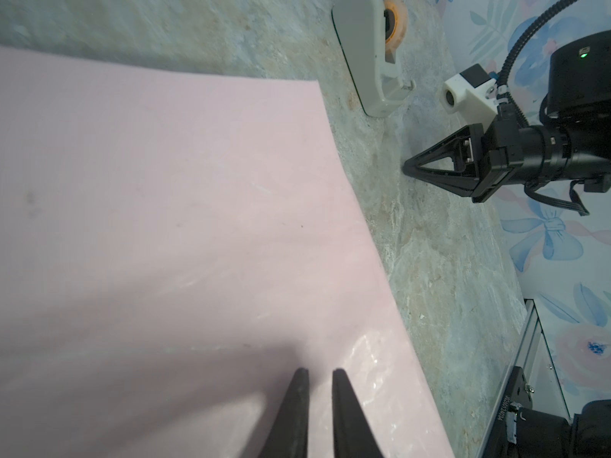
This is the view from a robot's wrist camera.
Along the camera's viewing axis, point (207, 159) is 97 mm out.
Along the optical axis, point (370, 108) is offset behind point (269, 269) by 188 mm.
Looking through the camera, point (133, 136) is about 88 mm away.
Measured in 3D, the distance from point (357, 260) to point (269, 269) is 46 mm.
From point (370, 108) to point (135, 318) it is 285 mm.
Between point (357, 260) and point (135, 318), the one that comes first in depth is point (135, 318).
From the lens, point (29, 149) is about 78 mm away.
